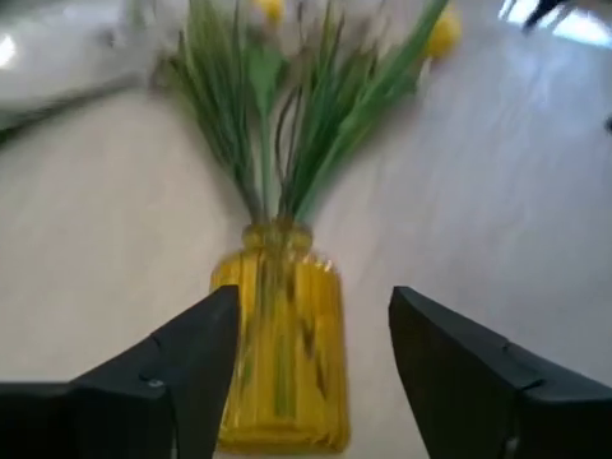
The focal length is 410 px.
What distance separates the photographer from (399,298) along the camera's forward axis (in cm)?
10.0

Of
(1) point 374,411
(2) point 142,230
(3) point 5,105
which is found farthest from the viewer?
(3) point 5,105

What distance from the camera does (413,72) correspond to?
0.30m

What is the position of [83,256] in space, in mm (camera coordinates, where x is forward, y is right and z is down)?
(226, -127, 16)

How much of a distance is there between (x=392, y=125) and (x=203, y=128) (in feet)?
0.42

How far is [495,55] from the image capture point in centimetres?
33.7

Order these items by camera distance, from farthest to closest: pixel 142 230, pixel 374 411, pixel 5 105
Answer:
pixel 5 105
pixel 142 230
pixel 374 411

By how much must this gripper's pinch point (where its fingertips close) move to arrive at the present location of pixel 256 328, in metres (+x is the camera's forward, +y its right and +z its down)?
(0.055, -0.022, 0.019)

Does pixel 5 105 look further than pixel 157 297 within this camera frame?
Yes

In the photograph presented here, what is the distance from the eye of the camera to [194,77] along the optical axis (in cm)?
27.3

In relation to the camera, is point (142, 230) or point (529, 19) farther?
point (529, 19)

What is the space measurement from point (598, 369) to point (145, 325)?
23.1 centimetres

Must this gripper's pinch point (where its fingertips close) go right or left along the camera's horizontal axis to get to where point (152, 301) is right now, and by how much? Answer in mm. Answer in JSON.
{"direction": "left", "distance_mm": 85}

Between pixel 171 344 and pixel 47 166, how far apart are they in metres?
0.24

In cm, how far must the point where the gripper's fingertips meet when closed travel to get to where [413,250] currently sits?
14.6

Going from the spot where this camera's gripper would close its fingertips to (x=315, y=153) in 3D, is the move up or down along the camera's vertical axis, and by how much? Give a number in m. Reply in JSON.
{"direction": "up", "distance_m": 0.067}

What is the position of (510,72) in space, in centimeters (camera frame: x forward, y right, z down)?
(32.8, 15.6, -12.1)

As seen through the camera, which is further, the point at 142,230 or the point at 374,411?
the point at 142,230

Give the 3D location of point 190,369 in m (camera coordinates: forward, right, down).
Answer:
(0.061, -0.018, 0.021)

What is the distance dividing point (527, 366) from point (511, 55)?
1.113 ft

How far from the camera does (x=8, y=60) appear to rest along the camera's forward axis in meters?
0.30

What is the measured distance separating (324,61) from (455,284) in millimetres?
174

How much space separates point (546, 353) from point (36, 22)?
0.44 metres

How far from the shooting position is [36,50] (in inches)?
12.24

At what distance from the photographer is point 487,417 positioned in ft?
0.21

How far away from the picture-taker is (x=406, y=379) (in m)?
0.10

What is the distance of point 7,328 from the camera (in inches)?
7.96
